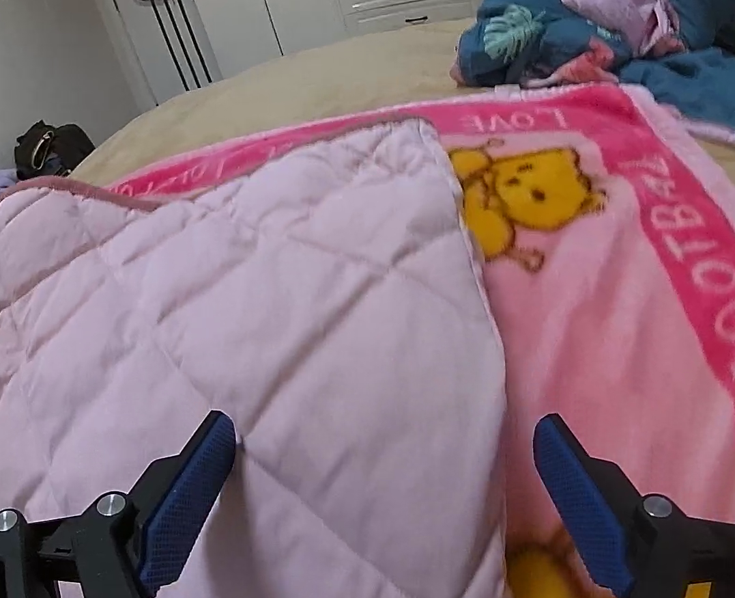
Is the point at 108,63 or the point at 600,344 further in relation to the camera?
the point at 108,63

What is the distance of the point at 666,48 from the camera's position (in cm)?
46.3

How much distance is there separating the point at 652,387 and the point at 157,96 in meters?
3.668

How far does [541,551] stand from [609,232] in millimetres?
220

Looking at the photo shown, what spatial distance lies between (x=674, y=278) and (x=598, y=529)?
0.232 m

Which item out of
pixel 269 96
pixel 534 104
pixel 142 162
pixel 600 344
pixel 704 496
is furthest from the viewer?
pixel 269 96

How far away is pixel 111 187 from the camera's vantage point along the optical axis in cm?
63.4

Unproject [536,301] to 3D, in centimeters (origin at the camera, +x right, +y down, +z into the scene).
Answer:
(10.3, 0.1, 24.3)

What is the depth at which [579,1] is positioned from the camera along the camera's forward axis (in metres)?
0.486

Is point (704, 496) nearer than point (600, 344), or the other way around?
point (704, 496)

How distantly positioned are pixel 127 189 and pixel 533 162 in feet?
1.954

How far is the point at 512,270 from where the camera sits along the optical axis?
27.1 cm

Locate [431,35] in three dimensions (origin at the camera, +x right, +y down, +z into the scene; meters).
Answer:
(0.187, -0.801, 1.085)

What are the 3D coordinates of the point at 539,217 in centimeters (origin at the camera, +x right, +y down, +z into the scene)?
(13.3, -6.4, 30.3)

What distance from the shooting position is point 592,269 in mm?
245

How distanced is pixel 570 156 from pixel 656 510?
1.226 feet

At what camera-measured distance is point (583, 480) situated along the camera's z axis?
80 millimetres

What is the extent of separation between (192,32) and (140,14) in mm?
498

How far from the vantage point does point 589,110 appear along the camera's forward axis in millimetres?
439

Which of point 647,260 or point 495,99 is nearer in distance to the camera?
point 647,260

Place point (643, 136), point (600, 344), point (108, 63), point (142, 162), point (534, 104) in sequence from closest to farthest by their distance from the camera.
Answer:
point (600, 344) → point (643, 136) → point (534, 104) → point (142, 162) → point (108, 63)

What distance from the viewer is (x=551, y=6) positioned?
1.655ft

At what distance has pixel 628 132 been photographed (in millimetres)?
380
